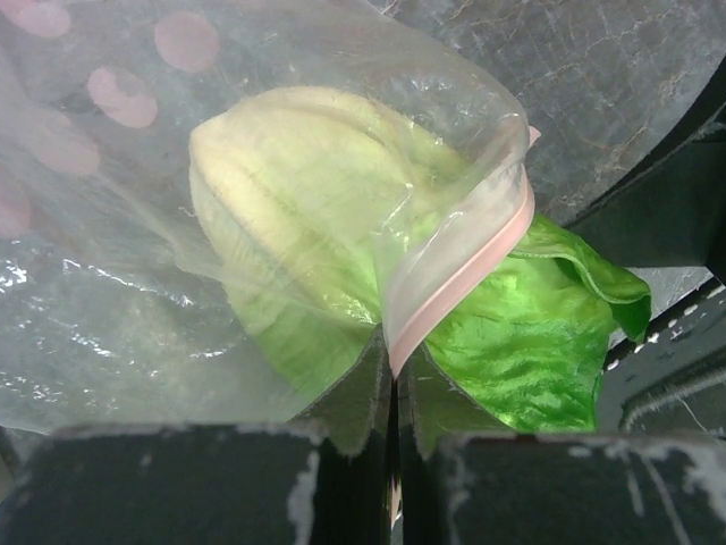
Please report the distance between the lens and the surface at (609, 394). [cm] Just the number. 27.8
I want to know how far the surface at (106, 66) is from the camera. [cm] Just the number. 21.3
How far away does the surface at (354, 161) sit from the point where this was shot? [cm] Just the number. 16.9
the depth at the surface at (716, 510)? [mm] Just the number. 29
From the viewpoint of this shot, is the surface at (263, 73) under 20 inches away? Yes
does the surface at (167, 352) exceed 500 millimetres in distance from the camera No
